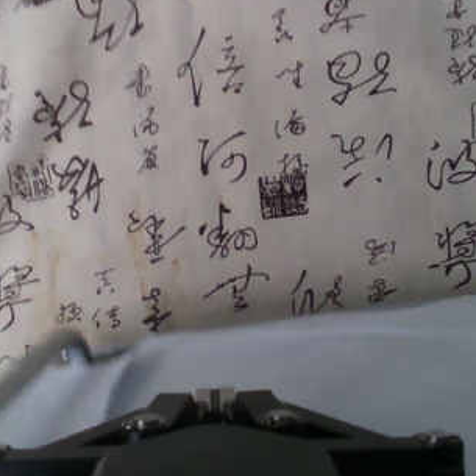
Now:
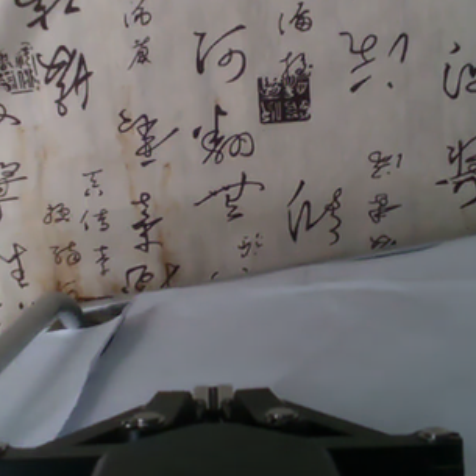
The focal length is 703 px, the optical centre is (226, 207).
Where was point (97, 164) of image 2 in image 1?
[108, 263]
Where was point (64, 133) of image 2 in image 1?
[77, 236]
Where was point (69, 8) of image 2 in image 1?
[82, 122]
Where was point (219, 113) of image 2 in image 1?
[223, 210]
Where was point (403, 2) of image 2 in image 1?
[385, 107]
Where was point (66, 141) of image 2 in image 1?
[78, 243]
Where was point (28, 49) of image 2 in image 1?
[44, 160]
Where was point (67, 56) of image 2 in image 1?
[80, 165]
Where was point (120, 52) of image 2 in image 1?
[130, 159]
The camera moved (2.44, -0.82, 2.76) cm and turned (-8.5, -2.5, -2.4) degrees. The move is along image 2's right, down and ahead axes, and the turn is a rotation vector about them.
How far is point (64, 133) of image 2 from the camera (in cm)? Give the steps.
In image 1: (77, 236)
Lens distortion: small
With the camera's turn undone = (77, 236) rotated by (8.5, 2.5, 2.4) degrees = (109, 126)
Disparity in x = 109 - 64 = 45 px
Pixels from centre = 109 - 226 = -117 px
Depth = (focal length · move right - pixels from centre · move ahead) / disparity = (703 · 2.44 - (-117) · 2.76) / 45 = (1715.32 - (-322.92)) / 45 = 2038.24 / 45 = 45.3 cm
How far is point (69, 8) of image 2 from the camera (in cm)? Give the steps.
In image 1: (82, 122)
Lens distortion: small
With the camera's turn undone = (82, 122) rotated by (8.5, 2.5, 2.4) degrees = (116, 9)
Disparity in x = 116 - 69 = 47 px
Pixels from centre = 116 - 226 = -110 px
Depth = (focal length · move right - pixels from centre · move ahead) / disparity = (703 · 2.44 - (-110) · 2.76) / 47 = (1715.32 - (-303.6)) / 47 = 2018.92 / 47 = 43.0 cm
